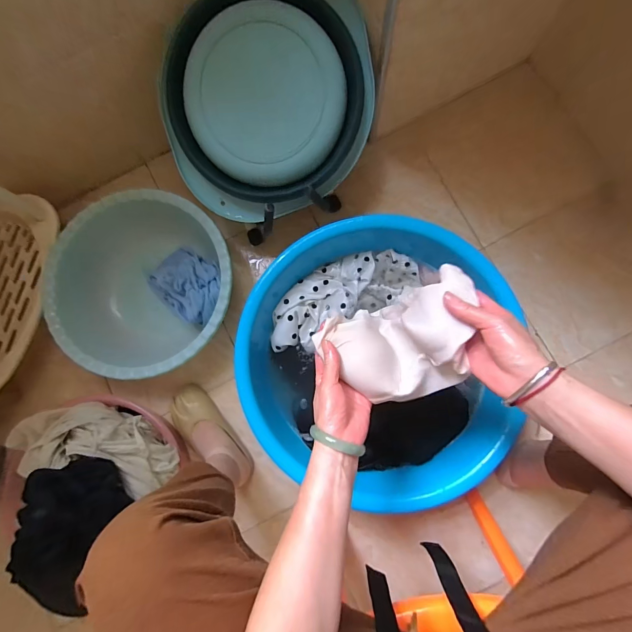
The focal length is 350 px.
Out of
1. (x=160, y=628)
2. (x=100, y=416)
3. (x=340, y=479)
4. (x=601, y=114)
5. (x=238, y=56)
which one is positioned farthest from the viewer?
(x=601, y=114)

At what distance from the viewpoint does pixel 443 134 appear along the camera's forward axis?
2.474 feet

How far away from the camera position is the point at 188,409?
2.383 ft

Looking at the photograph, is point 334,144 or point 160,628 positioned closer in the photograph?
point 160,628

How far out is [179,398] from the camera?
2.442 ft

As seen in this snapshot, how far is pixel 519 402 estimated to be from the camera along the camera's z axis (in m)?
0.338

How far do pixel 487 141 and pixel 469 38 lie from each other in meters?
0.198

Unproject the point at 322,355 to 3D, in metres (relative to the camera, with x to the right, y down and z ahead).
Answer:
(0.007, 0.049, 0.443)

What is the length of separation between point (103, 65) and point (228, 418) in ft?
2.432

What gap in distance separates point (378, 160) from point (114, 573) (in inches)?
32.30

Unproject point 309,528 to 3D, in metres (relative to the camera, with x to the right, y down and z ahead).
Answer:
(-0.007, 0.208, 0.345)

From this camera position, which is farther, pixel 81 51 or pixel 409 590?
pixel 409 590

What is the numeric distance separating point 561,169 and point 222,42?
0.691m

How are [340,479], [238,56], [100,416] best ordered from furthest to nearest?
[100,416], [238,56], [340,479]

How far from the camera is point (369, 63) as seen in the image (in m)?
0.575

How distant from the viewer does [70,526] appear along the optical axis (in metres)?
0.518

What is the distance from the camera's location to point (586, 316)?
0.728 meters

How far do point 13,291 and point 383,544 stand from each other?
94.6 cm

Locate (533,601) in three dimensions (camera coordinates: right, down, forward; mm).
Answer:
(228, 300, 378)

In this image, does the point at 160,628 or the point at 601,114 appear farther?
the point at 601,114

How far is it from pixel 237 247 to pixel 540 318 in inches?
27.00

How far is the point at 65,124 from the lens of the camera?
688mm

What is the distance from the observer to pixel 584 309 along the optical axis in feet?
2.392
